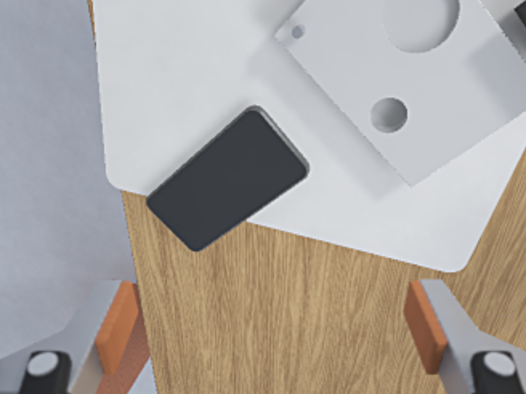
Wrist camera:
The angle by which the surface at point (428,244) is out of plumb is 90 deg.
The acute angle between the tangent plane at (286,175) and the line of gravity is 90 deg.
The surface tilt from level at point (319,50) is 0 deg.
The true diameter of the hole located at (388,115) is 2.4 centimeters.
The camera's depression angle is 59 deg.
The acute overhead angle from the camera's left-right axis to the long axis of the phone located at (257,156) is 43 deg.
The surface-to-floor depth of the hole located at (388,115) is 1.3 centimeters.
